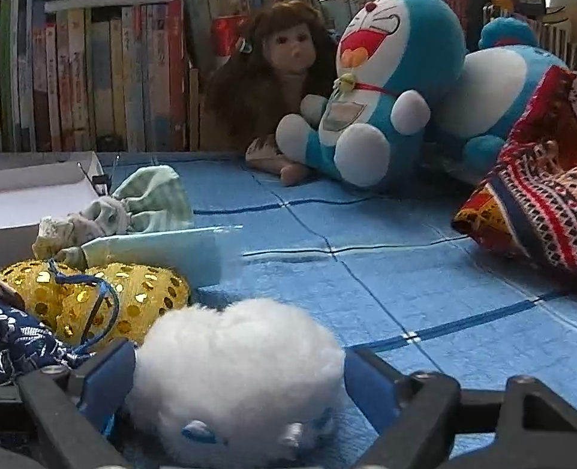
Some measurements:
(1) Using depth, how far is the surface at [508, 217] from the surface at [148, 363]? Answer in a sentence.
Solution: The distance separating the surface at [508, 217] and the surface at [148, 363] is roughly 0.270 metres.
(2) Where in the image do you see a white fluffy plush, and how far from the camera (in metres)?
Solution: [237, 370], 0.122 metres
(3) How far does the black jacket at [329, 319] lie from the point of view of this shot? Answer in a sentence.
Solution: No black jacket in view, so I can't say.
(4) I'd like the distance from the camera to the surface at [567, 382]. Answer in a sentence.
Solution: In this image, the depth of the surface at [567, 382] is roughly 0.192 metres.
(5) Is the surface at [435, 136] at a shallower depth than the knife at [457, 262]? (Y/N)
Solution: I can't find the knife in this picture.
